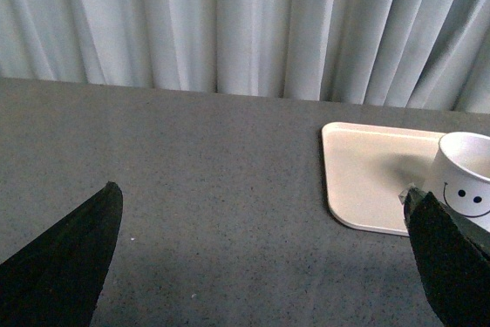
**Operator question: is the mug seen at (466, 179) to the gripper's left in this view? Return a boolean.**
false

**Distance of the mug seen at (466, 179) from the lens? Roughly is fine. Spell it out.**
thirty-four centimetres

